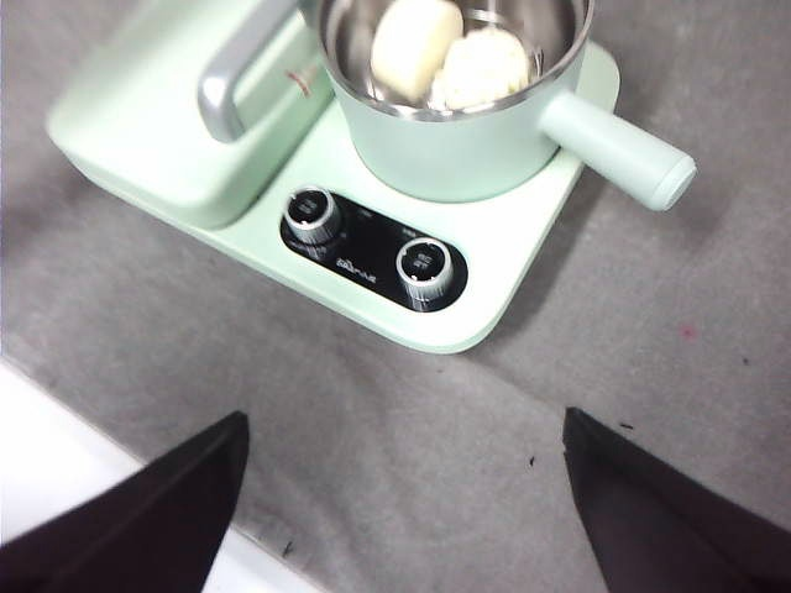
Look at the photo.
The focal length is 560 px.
Measure the width of the handle located at 638,161 from the image.
[a] 1.2 inches
[b] 1.8 inches
[c] 4.0 inches
[d] 2.7 inches
[a]
What is the true length of the handle located at 638,161, not its size in pixels?
[a] 1.8 inches
[b] 3.3 inches
[b]
